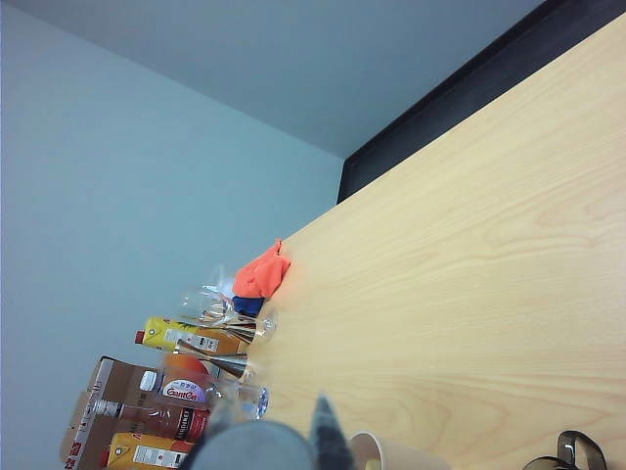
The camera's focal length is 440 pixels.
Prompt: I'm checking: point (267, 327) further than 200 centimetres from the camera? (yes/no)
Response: no

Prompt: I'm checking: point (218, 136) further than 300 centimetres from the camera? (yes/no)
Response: no

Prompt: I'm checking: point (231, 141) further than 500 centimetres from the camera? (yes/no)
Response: no

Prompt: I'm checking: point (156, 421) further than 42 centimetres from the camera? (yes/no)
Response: yes

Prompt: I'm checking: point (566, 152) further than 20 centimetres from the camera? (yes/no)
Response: yes

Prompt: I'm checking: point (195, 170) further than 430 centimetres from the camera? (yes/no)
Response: no

